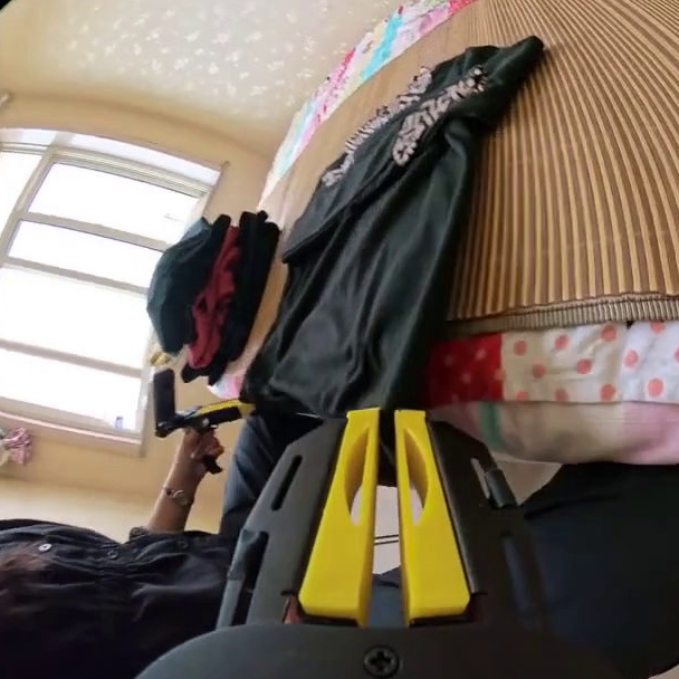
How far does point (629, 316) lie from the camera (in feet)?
0.445

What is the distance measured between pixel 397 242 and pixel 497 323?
18.7 cm

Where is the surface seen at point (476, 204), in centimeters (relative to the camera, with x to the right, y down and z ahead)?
(12.6, -13.7, 28.2)

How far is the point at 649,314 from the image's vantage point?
0.411 feet

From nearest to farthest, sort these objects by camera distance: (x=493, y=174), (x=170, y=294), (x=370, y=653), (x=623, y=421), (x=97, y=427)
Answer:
(x=370, y=653)
(x=623, y=421)
(x=493, y=174)
(x=170, y=294)
(x=97, y=427)

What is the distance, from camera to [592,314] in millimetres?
157

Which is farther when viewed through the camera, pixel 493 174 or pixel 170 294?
pixel 170 294

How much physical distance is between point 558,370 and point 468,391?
0.079 metres

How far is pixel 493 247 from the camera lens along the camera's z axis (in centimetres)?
24.6

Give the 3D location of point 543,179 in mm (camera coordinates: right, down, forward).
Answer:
(160, -146, 219)

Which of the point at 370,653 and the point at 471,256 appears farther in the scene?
the point at 471,256

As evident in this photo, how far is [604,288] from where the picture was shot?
0.502 feet

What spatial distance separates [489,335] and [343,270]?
268mm

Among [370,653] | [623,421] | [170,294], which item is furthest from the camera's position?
[170,294]

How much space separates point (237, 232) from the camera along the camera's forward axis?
100.8cm

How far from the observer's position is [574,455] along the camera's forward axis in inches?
6.76

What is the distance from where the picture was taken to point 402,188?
388mm

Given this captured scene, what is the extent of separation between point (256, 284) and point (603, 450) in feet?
3.156

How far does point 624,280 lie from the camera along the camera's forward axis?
0.466 feet

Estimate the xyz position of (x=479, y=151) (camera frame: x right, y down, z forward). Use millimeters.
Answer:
(141, -215, 302)

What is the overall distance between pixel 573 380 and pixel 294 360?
1.413 ft

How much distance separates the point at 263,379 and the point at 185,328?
425mm

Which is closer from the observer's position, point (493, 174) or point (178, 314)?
point (493, 174)
